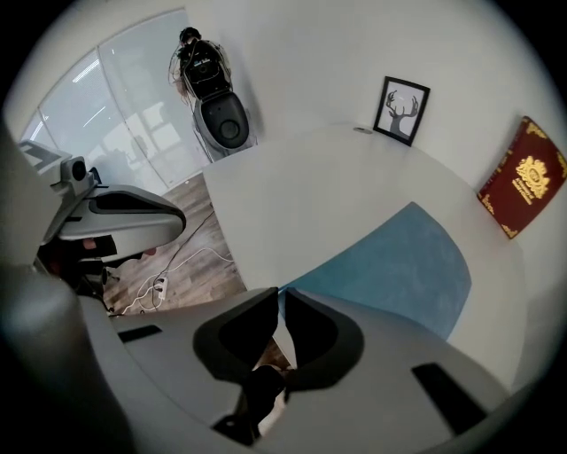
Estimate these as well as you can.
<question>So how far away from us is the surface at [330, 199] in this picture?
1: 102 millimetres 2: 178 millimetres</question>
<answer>2</answer>
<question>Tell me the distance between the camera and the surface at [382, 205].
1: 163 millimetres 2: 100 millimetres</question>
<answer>1</answer>
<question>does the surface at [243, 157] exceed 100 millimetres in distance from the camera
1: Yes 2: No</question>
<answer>1</answer>
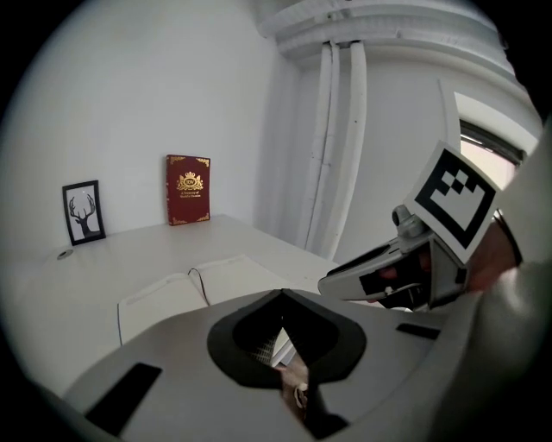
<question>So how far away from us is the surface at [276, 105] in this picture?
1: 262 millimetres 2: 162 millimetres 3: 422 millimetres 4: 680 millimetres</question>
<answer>4</answer>
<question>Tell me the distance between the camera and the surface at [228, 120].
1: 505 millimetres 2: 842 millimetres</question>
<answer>1</answer>
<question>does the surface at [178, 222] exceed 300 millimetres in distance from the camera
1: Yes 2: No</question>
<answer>1</answer>
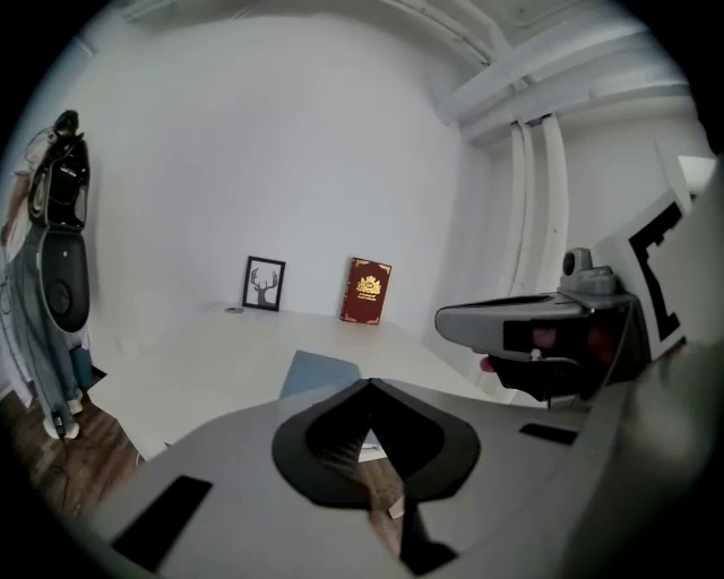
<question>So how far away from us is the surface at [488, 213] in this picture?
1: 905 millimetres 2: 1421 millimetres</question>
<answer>1</answer>
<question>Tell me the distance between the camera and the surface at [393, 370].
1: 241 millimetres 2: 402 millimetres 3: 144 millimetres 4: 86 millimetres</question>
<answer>2</answer>
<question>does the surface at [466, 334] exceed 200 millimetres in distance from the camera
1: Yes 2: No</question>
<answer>2</answer>
